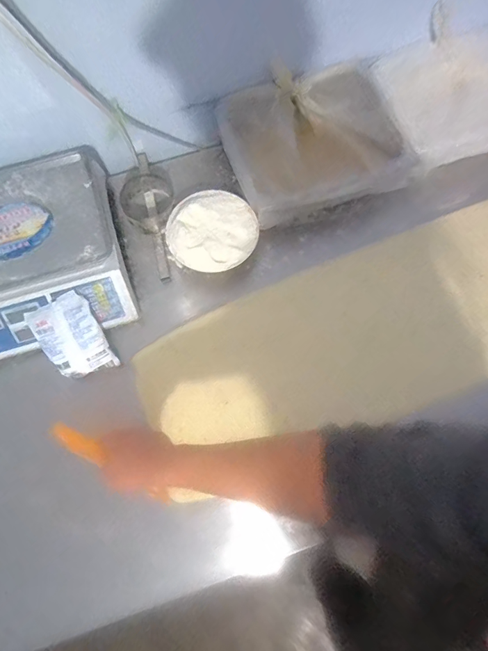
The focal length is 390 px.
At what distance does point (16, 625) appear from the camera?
720 millimetres

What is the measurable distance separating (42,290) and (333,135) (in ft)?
1.959

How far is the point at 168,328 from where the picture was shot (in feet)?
2.440

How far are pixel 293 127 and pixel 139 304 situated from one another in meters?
0.447

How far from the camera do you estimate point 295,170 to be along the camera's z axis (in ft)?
2.413

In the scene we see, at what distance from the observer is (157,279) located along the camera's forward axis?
0.753 metres

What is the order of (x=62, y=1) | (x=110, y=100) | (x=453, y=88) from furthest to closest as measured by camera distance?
(x=453, y=88) → (x=110, y=100) → (x=62, y=1)

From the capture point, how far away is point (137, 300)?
0.731 meters

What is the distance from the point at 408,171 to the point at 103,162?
600 mm

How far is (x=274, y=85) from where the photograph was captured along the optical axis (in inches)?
28.51

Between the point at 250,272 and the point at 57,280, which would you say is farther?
the point at 250,272

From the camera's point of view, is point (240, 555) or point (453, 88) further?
point (453, 88)

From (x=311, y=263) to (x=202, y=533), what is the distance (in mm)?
520

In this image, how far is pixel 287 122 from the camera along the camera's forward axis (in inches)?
29.23

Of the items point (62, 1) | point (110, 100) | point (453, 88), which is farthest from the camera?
point (453, 88)

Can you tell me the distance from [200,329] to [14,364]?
0.364 metres

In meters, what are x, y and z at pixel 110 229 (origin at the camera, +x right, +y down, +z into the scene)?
(-0.236, -0.170, 0.691)

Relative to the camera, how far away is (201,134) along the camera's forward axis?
2.595 ft

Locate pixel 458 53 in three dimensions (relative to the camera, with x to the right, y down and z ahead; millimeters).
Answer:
(414, -526, 756)

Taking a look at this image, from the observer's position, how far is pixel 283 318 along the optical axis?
74.9 cm

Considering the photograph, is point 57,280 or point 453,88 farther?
point 453,88

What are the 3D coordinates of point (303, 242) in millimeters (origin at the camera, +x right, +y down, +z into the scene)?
(115, -161, 760)

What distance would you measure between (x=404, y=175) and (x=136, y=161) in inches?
21.14
